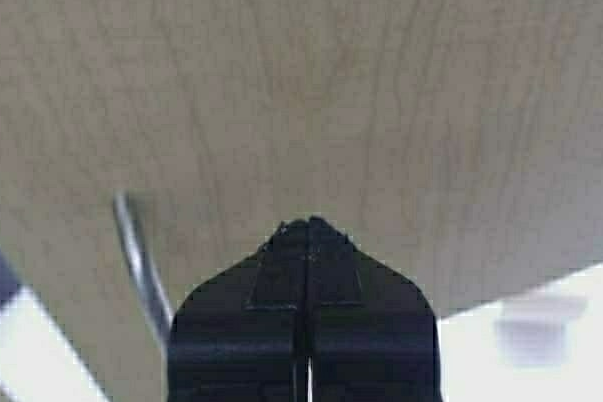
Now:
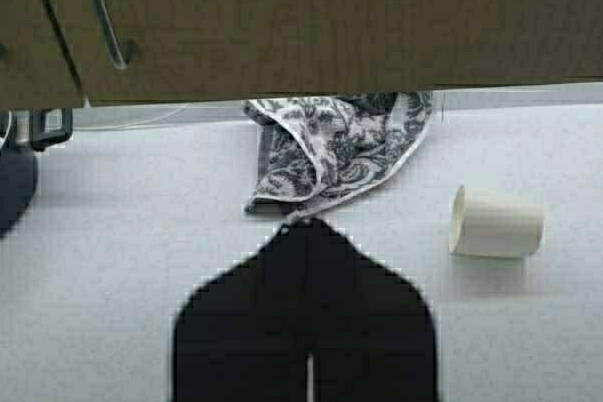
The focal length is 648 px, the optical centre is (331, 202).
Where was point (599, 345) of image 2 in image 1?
out of view
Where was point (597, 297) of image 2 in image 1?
out of view
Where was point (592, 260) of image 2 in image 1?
out of view
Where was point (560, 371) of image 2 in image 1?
out of view
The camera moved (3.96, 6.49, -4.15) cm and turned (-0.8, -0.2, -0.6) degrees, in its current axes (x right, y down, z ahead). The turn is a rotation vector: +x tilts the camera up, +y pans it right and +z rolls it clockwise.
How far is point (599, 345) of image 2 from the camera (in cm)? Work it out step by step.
Match in image 1: out of view, so can't triangulate
Depth by eye: about 62.0 cm
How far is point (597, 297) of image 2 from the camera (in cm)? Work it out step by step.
Match in image 1: out of view, so can't triangulate
Depth by eye: about 65.2 cm
